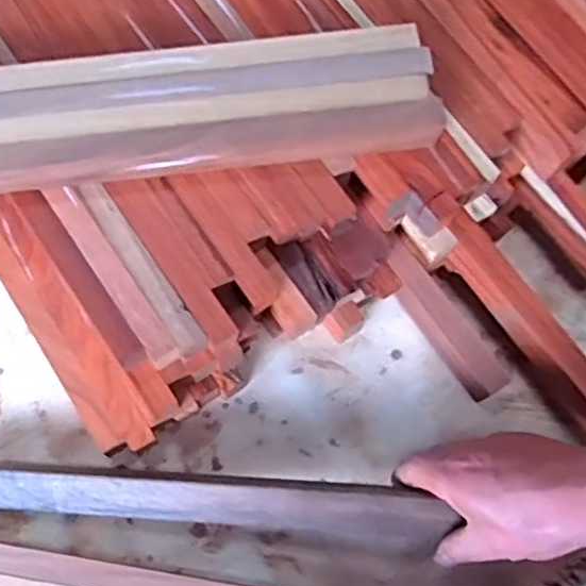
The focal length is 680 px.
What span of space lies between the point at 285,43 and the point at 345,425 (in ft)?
0.931

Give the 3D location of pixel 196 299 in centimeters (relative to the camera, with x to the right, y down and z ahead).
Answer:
(-6.7, 0.5, 46.8)

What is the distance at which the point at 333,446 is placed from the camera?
529 mm

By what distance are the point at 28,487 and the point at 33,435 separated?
0.174 feet

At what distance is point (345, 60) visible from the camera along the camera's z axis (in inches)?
19.97

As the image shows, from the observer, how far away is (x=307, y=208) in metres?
0.500

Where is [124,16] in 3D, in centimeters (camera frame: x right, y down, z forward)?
(-13.1, -20.9, 54.2)

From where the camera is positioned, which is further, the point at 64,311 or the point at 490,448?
the point at 64,311

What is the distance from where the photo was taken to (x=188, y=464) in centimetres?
51.5

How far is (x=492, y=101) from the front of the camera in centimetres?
54.1

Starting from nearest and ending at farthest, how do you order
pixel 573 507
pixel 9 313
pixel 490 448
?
pixel 573 507 → pixel 490 448 → pixel 9 313

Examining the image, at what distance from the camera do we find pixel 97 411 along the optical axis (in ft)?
1.625

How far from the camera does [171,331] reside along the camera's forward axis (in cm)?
46.0

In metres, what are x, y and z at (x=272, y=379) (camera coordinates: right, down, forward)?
(-0.017, 0.070, 0.543)

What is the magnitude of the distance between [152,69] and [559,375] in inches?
14.29

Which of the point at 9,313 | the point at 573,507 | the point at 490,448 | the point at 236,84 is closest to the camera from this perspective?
the point at 573,507

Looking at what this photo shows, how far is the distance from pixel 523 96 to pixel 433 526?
0.318 meters

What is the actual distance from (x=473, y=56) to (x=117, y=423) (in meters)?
0.380

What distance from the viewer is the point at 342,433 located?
53.4 cm

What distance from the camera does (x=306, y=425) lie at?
1.748 feet

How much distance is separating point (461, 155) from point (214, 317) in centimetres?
21.3
